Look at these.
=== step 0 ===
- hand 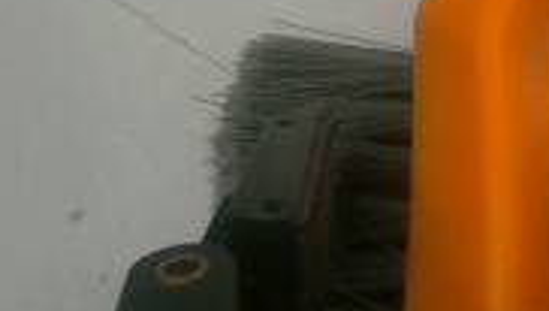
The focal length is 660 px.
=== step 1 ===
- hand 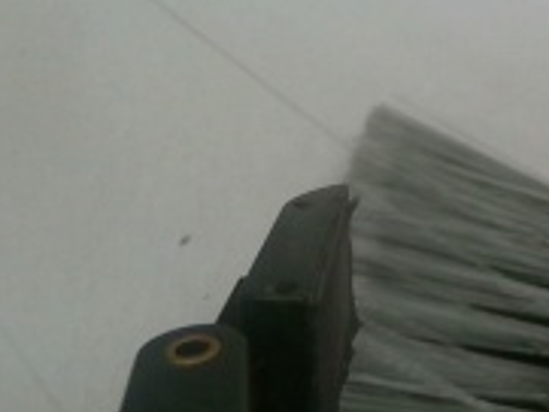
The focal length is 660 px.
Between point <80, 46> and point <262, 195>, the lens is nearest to point <262, 195>.
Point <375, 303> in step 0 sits 4.4 inches from the camera.
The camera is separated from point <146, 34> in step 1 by 8.7 inches.
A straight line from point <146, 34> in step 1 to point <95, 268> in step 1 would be 3.3 inches long.
